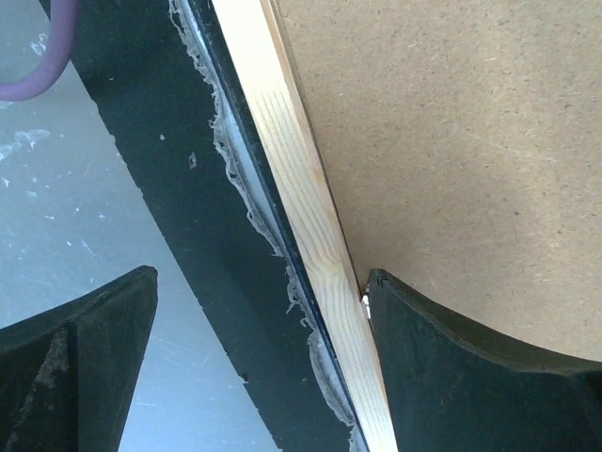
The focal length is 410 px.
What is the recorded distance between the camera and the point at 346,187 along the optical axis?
143 millimetres

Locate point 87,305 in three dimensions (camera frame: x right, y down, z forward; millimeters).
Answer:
(-54, 20, 99)

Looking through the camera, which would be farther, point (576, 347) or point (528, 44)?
point (576, 347)

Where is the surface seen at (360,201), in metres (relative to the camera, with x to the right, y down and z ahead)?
(0.021, -0.009, 0.144)

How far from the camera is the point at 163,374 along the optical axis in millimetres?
233

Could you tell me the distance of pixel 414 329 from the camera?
0.10m

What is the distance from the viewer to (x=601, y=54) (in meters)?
0.11

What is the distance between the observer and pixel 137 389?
9.73 inches

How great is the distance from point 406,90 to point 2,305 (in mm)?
264

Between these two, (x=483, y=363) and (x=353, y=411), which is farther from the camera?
(x=353, y=411)

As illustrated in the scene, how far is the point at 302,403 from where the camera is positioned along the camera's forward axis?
214 mm

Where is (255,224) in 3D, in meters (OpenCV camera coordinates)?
(-0.019, -0.001, 0.169)

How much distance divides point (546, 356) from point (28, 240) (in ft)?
0.76

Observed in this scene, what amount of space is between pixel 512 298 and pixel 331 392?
9.9 centimetres

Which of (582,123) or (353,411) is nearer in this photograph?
(582,123)

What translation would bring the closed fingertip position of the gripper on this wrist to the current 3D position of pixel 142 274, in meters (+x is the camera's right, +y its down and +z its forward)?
(-0.037, -0.002, -0.017)

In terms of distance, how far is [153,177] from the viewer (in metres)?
0.17

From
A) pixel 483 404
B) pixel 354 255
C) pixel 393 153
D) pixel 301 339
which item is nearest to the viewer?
pixel 483 404

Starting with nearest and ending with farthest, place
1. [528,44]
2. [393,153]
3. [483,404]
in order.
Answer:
[483,404], [528,44], [393,153]

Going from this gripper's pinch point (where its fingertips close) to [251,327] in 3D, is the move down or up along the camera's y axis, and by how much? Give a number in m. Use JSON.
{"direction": "down", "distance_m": 0.031}

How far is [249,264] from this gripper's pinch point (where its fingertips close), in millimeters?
32

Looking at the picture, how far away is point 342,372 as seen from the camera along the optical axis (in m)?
0.17

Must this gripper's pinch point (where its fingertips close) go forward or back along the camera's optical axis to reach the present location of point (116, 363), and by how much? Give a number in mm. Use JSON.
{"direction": "back", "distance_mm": 39}

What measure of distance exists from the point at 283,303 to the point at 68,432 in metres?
0.11

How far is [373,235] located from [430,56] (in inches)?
2.42

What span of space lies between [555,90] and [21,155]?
0.21 m

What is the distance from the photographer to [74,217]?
0.19m
